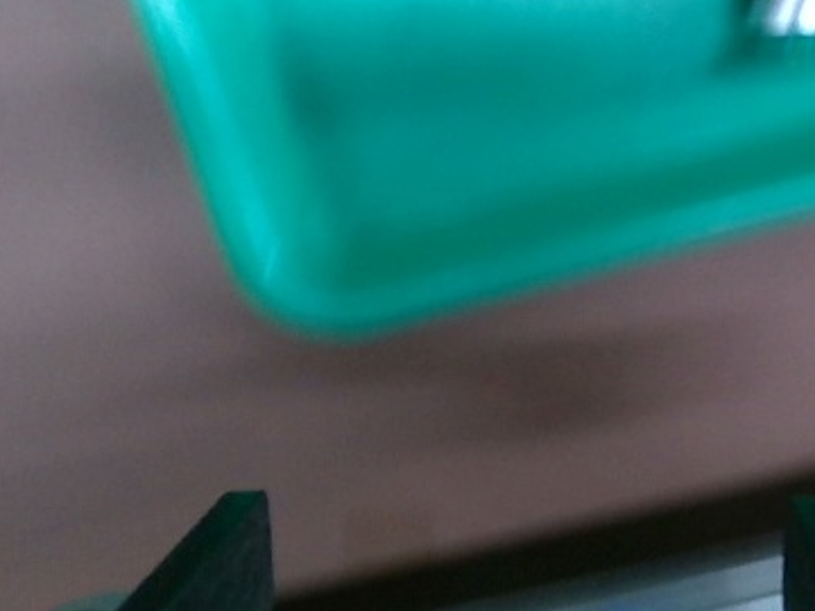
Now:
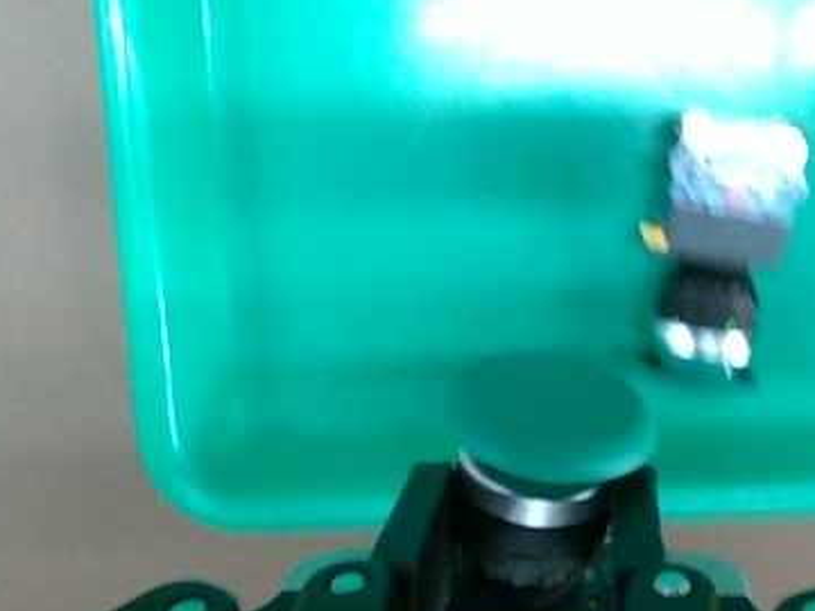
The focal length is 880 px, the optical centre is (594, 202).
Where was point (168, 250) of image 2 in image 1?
[207, 45]
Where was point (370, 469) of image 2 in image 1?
[481, 239]
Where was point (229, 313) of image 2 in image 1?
[287, 112]
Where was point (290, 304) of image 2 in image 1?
[350, 88]
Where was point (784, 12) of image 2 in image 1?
out of view
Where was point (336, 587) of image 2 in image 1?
on the gripper
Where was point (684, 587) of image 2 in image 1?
on the gripper
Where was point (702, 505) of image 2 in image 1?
out of view
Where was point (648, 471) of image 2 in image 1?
on the gripper
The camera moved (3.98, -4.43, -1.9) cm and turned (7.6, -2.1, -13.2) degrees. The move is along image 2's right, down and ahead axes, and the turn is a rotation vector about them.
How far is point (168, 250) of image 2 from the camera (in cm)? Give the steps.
In image 1: (207, 45)
Lens distortion: small
Corrected for the turn = (207, 45) rotated by (-7.6, 2.1, 13.2) degrees = (283, 87)
Shift in y = 87 - 250 = -163 px
Pixels from centre = 87 - 202 = -115 px
Depth = (focal length · move down - pixels from centre · move ahead) / shift = (880 · (-4.43) - (-115) · (-1.9)) / (-163) = (-3898.4 - 218.5) / (-163) = -4116.9 / (-163) = 25.3 cm
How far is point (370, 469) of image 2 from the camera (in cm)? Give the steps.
In image 1: (481, 239)
Lens distortion: small
Corrected for the turn = (481, 239) rotated by (-7.6, 2.1, 13.2) degrees = (493, 332)
Shift in y = 332 - 469 = -137 px
Pixels from centre = 332 - 202 = 130 px
Depth = (focal length · move down - pixels from centre · move ahead) / shift = (880 · (-4.43) - 130 · (-1.9)) / (-137) = (-3898.4 - (-247)) / (-137) = -3651.4 / (-137) = 26.7 cm
